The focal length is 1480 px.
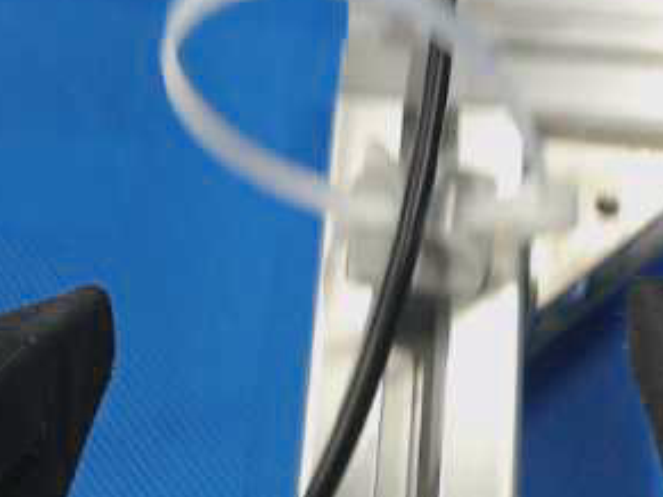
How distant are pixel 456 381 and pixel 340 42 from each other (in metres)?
0.078

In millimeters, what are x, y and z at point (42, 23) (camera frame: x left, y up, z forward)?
(50, 39, 256)

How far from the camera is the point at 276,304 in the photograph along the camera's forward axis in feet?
0.751

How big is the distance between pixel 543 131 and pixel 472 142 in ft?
0.036

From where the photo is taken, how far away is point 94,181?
24.1 cm

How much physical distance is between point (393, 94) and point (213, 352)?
49mm

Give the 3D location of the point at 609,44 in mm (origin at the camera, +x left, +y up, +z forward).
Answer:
(-40, 29, 210)

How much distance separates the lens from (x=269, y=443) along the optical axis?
21.9cm

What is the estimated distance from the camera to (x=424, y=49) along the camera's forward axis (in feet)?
0.694

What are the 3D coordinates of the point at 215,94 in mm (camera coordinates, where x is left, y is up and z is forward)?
(19, 26, 247)

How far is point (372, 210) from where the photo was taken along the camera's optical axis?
0.196 m

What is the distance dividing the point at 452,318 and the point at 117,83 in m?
0.082

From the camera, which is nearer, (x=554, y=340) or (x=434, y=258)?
(x=434, y=258)

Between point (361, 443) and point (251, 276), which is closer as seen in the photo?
point (361, 443)

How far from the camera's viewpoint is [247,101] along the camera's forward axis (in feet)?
0.807

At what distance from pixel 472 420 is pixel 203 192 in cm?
6.8

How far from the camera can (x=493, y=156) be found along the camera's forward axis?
0.661 feet

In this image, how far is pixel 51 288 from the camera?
0.760ft

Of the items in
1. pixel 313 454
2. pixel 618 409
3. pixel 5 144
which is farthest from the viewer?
pixel 5 144

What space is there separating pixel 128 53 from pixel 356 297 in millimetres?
77

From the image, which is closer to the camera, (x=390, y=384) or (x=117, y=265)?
(x=390, y=384)

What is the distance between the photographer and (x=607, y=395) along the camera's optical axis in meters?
0.218

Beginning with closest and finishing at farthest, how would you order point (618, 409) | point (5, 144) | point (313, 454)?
point (313, 454) → point (618, 409) → point (5, 144)
